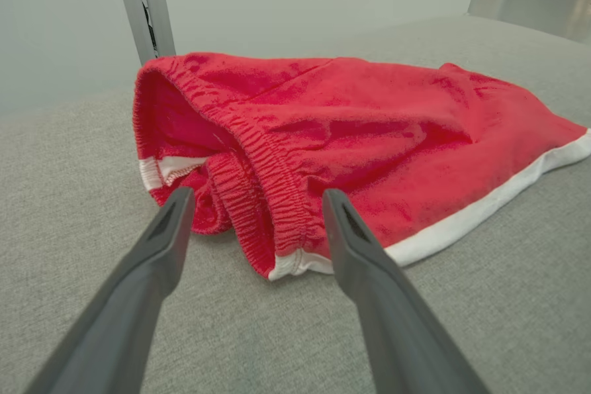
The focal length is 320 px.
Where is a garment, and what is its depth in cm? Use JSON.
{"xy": [264, 130], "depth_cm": 16.4}
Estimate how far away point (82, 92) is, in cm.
64.7
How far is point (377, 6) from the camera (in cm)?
85.6
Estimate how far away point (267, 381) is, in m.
0.145
